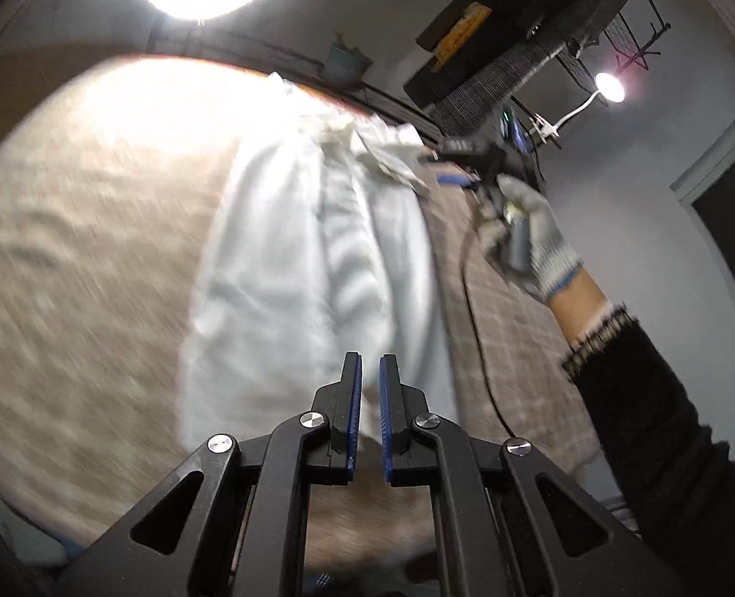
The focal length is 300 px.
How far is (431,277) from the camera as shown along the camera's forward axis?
0.323 m

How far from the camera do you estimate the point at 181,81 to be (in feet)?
0.941

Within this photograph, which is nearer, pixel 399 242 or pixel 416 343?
pixel 416 343

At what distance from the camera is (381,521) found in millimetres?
182

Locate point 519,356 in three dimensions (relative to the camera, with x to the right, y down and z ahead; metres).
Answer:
(0.211, 0.082, 0.369)

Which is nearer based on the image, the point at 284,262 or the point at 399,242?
the point at 284,262

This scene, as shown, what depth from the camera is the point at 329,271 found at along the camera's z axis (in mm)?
261

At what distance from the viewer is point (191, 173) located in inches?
9.34

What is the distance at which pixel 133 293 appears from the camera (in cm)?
16.7

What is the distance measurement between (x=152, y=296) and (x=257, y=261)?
0.300ft

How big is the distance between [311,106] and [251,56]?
1.695 ft

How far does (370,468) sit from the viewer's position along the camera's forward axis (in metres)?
0.202

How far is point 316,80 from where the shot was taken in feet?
2.315

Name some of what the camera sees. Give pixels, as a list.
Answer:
- black cable (475,330)

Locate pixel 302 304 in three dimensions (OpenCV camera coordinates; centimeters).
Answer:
(-5.2, 0.5, 23.3)

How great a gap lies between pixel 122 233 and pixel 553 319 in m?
0.664

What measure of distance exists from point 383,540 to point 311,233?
278mm

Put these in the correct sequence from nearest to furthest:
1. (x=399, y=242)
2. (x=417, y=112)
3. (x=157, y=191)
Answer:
1. (x=157, y=191)
2. (x=399, y=242)
3. (x=417, y=112)
